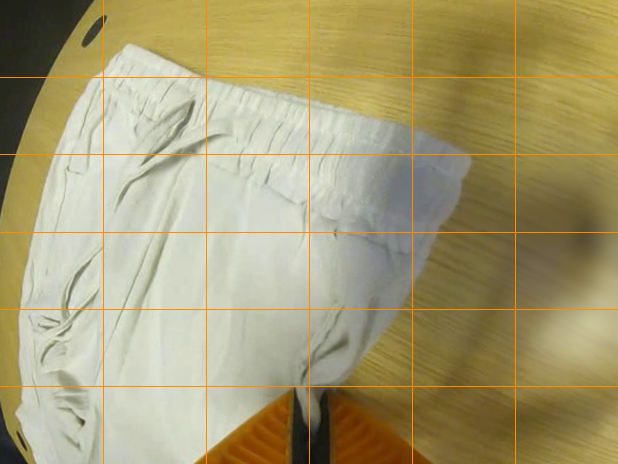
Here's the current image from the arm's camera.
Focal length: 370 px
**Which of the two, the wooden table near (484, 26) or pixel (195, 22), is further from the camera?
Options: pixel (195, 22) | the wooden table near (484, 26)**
pixel (195, 22)

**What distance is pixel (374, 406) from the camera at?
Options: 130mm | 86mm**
130mm

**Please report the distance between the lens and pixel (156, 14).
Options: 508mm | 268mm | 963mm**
268mm

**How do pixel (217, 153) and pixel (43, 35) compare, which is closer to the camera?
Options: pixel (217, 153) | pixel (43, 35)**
pixel (217, 153)

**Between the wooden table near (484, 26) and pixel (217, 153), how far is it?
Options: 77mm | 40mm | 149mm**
149mm

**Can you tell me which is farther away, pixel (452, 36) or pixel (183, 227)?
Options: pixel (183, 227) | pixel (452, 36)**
pixel (183, 227)

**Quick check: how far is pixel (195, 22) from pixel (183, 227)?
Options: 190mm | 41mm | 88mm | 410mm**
190mm

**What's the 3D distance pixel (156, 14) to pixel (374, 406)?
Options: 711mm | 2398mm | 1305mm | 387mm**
387mm

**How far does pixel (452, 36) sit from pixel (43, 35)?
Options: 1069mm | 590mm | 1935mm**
590mm

